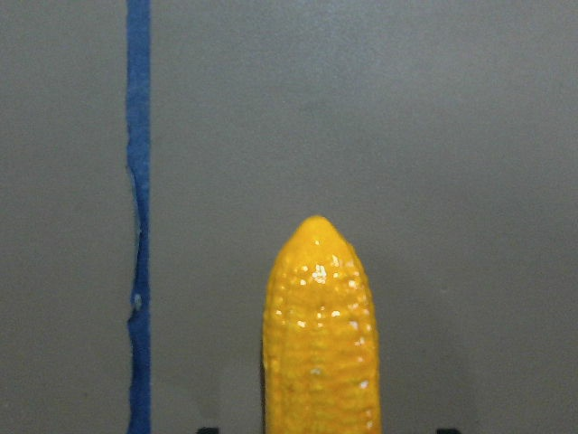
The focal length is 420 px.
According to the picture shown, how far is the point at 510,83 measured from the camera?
166 mm

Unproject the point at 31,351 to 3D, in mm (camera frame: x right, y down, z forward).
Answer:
(-106, 55, 170)

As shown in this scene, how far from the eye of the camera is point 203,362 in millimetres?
168

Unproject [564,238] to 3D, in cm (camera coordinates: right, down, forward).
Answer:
(10.9, 0.9, 16.6)

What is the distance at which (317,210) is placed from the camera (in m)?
0.17

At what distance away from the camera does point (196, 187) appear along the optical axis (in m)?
0.17

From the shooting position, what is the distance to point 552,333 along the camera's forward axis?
0.17 meters

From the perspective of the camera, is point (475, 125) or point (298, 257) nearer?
point (298, 257)

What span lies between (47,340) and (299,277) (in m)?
0.11

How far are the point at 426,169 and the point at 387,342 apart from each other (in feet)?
0.23

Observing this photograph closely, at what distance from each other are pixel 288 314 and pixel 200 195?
2.49 inches

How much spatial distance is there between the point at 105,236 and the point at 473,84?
160mm

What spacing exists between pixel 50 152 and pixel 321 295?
0.407 feet

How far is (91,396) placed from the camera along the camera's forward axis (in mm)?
169

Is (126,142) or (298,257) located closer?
(298,257)

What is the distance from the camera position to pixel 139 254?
169 millimetres

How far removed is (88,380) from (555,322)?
7.48 inches

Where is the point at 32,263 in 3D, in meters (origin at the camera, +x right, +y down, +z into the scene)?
(-0.105, 0.019, 0.170)

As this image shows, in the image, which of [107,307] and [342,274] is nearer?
[342,274]

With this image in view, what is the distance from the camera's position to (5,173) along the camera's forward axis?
170 mm

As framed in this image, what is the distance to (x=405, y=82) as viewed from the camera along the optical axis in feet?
0.55
